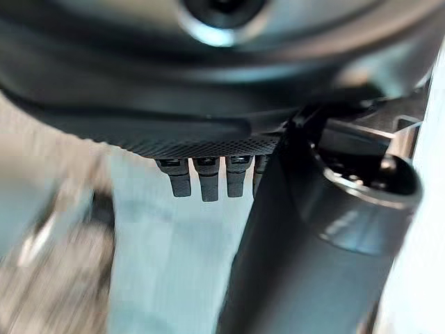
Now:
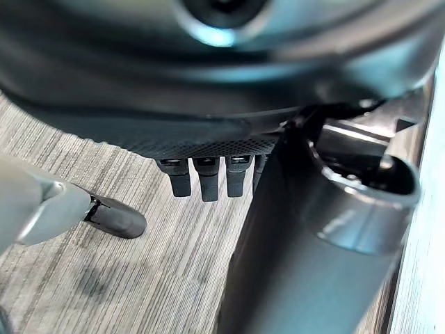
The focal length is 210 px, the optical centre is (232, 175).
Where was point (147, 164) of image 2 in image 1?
hidden
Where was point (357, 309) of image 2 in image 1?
on the gripper
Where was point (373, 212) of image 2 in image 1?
moved
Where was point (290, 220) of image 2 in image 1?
on the gripper
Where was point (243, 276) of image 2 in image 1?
on the gripper
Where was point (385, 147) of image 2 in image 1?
on the gripper
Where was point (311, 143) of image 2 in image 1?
on the gripper
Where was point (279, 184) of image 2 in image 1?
on the gripper
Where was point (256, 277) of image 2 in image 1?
on the gripper
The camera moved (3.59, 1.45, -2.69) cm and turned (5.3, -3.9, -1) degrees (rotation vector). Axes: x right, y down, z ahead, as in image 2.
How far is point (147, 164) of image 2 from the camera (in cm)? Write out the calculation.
In image 1: hidden, so can't triangulate
Depth ≈ 56.9 cm
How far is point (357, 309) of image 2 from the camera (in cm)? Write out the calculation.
In image 1: it moves with the camera, so can't triangulate
Depth ≈ 6.1 cm
